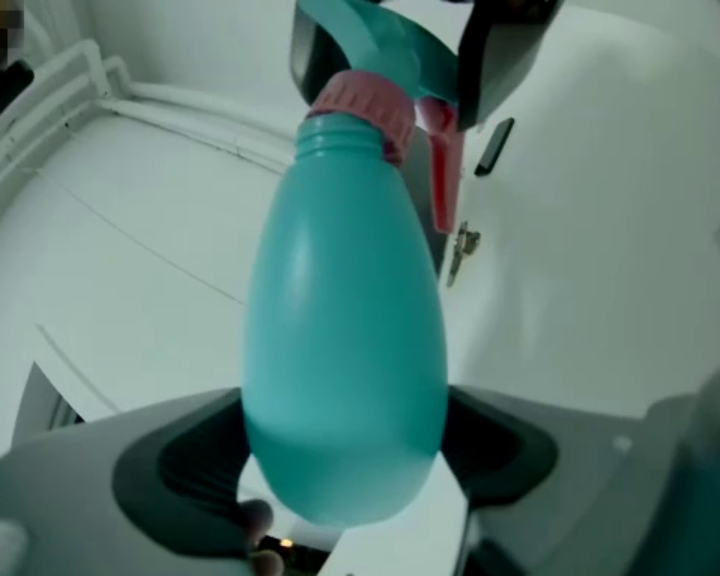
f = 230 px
Q1. How far from the camera would you say the surface at column 508, row 366 is? Roughly is fine.
A1. Estimated at 25 centimeters.

Q2. How far does the camera sit from the surface at column 188, row 125? Roughly is fine.
A2. That's 65 centimeters.

Q3. Which of the surface at column 369, row 331 and the surface at column 259, row 187 is at the greater distance from the camera?
A3. The surface at column 259, row 187 is the farther one.

Q4. What is the distance between the surface at column 369, row 331 and the surface at column 218, row 262, measured point to point? Roughly is fine.
A4. Roughly 70 centimeters.

Q5. Now find how far the surface at column 390, row 463 is from the surface at column 508, row 366. Roughly is fine.
A5. About 25 centimeters.

Q6. Depth reading at the surface at column 218, row 262? Roughly is fine.
A6. Depth: 61 centimeters.

